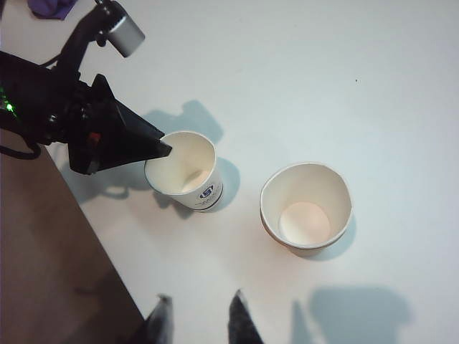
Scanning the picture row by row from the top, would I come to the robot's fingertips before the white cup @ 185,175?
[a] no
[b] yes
a
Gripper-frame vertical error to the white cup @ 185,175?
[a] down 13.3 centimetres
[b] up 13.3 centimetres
a
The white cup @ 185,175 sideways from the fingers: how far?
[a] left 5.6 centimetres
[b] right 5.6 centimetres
a
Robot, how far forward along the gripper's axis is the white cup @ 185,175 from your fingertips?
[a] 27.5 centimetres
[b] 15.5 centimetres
a
